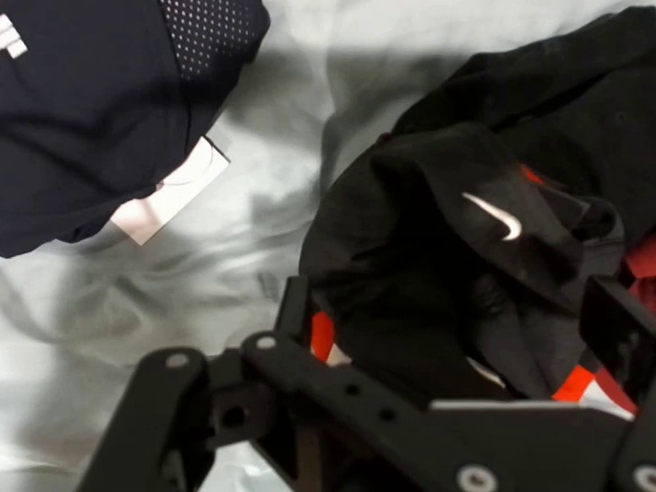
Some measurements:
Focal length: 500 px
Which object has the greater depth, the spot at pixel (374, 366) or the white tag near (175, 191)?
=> the white tag near (175, 191)
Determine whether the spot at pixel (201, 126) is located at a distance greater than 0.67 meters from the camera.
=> no
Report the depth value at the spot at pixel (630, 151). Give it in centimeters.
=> 27.3 centimeters
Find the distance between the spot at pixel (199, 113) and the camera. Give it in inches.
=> 11.1 inches
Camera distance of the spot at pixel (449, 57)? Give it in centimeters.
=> 30.9 centimeters
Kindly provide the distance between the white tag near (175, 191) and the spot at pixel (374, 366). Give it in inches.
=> 7.3 inches
